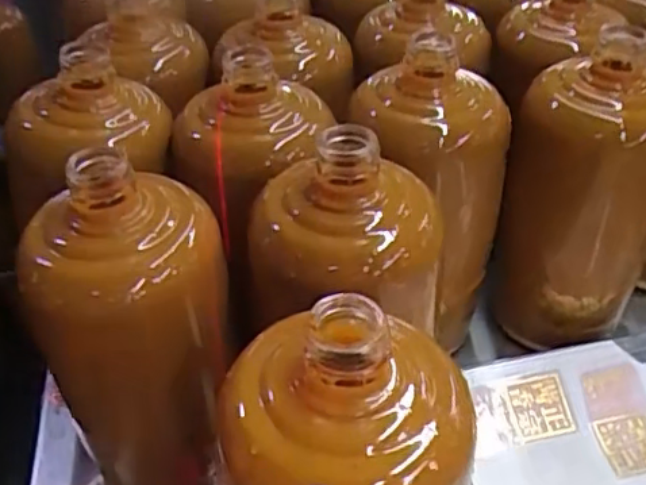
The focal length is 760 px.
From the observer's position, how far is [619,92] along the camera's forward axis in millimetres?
380

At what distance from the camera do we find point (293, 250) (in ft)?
0.951

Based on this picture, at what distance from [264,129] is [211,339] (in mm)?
103

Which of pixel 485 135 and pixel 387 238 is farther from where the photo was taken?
pixel 485 135

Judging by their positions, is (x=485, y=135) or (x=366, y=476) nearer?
(x=366, y=476)

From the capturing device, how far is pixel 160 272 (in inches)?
11.74

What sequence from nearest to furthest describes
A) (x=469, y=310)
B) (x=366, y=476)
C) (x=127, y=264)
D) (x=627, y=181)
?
(x=366, y=476), (x=127, y=264), (x=627, y=181), (x=469, y=310)

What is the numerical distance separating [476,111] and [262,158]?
0.356 ft

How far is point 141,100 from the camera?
1.301 ft

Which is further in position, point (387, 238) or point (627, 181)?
point (627, 181)

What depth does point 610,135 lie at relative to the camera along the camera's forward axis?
38.3 cm

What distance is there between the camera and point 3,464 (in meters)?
1.208

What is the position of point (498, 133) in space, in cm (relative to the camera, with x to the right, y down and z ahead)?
(8.9, -5.6, 38.7)

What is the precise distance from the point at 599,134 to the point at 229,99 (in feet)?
0.615

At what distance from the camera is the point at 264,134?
13.95 inches

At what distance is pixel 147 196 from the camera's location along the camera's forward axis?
1.011ft

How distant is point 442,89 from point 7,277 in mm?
951

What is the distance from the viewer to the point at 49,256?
0.965 ft

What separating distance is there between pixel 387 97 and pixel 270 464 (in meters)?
0.220

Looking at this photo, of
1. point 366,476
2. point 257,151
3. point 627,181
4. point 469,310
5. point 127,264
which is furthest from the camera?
point 469,310

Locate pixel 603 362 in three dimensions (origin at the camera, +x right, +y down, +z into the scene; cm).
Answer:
(15.6, 6.7, 42.7)

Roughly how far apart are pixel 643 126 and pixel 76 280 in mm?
281

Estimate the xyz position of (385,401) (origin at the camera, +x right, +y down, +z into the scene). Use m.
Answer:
(0.018, 0.047, 0.225)
